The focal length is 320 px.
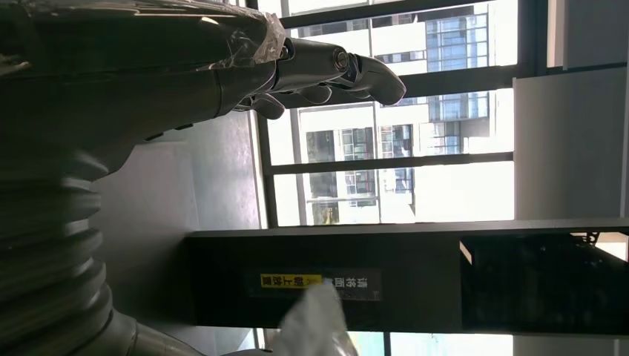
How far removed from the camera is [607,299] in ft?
1.24
